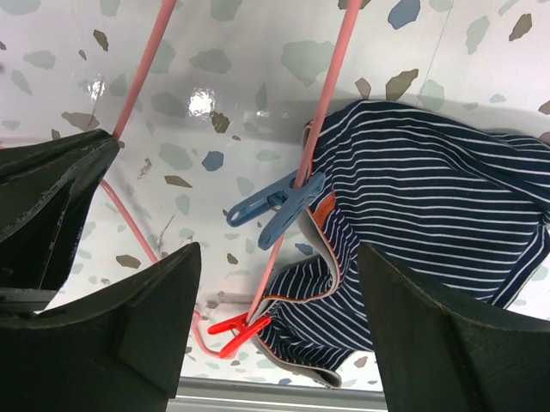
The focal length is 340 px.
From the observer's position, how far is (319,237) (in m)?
0.20

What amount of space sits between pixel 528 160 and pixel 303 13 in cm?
13.9

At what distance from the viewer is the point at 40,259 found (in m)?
0.14

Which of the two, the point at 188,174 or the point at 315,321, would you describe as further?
the point at 315,321

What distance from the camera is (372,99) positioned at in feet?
0.61

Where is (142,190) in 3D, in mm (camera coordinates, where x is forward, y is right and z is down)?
(227, -94, -14)

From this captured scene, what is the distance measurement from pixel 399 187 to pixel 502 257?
7.8 cm

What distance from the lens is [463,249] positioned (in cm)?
21.8

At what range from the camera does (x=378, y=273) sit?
0.380 feet

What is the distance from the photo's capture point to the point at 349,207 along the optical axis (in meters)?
0.22

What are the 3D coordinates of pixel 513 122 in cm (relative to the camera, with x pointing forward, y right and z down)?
(19.5, 13.5, -5.2)

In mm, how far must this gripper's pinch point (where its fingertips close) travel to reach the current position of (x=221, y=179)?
90

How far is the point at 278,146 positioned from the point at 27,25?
143 mm

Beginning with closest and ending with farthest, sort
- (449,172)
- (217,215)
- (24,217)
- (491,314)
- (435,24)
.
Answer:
(491,314) < (24,217) < (435,24) < (449,172) < (217,215)

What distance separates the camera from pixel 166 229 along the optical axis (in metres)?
0.24

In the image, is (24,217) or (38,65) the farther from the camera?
(38,65)

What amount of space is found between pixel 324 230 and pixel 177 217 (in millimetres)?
106

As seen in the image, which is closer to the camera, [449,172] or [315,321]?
[449,172]

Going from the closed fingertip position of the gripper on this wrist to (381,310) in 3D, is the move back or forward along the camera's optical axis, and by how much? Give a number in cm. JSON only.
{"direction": "back", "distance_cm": 3.6}

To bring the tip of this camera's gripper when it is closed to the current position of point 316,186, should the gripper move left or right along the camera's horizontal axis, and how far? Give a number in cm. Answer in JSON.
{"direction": "right", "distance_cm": 1.9}

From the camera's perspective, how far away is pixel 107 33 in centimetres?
17.2

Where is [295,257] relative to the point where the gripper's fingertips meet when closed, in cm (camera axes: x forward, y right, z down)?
(10.9, 1.2, 1.7)

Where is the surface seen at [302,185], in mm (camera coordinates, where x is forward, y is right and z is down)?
(171, 10, -13)

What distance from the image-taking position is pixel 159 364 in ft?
0.32

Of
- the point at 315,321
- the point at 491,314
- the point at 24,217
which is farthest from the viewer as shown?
the point at 315,321

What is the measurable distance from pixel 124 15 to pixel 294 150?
113 millimetres

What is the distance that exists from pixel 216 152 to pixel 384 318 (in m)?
0.14
